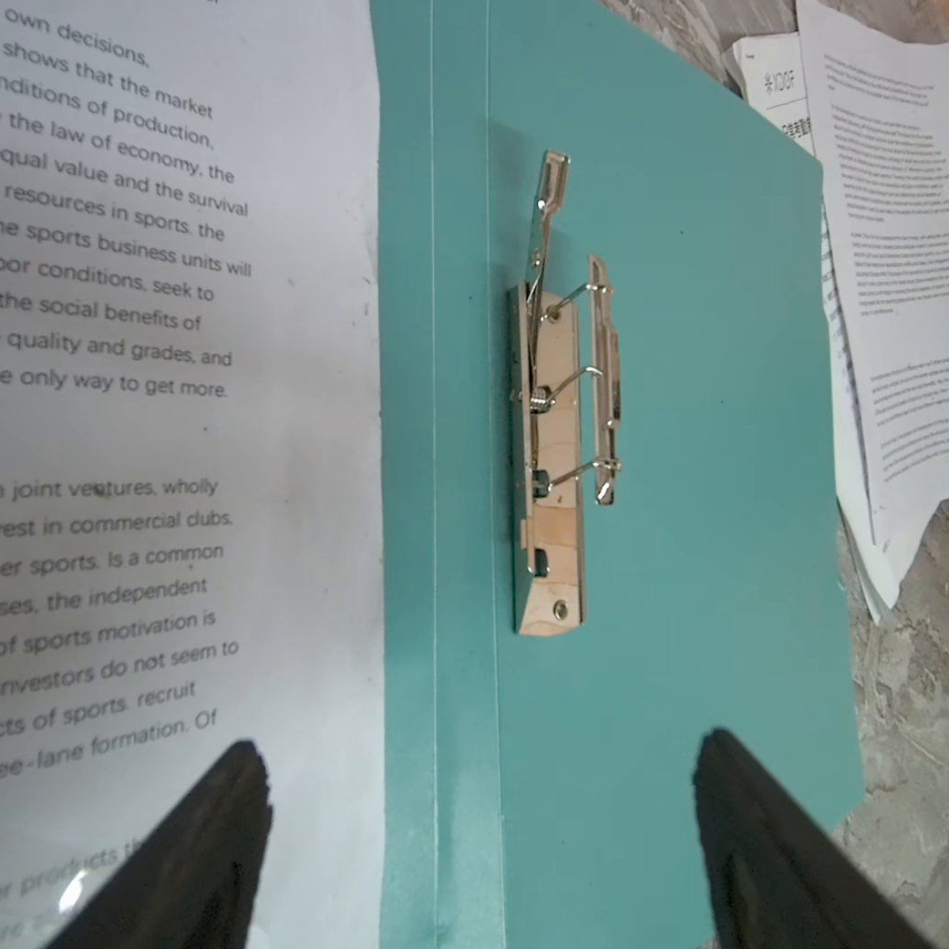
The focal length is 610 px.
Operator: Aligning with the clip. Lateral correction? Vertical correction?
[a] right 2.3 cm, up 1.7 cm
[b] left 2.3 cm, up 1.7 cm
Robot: [a] right 2.3 cm, up 1.7 cm
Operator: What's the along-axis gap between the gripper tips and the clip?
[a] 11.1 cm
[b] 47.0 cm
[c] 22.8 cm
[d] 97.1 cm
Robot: [a] 11.1 cm
